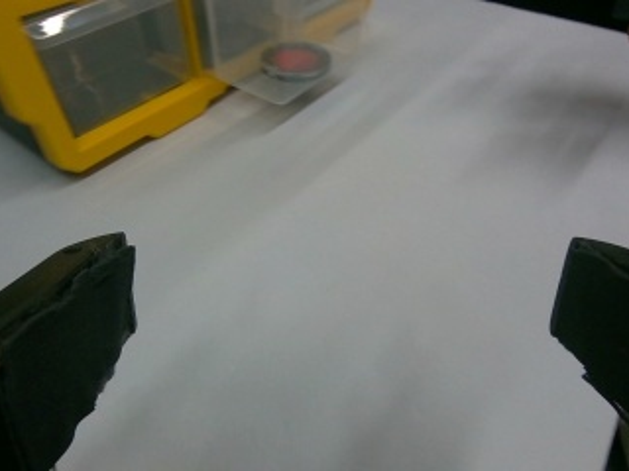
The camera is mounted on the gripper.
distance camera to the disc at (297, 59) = 32 cm
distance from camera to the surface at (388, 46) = 46 cm
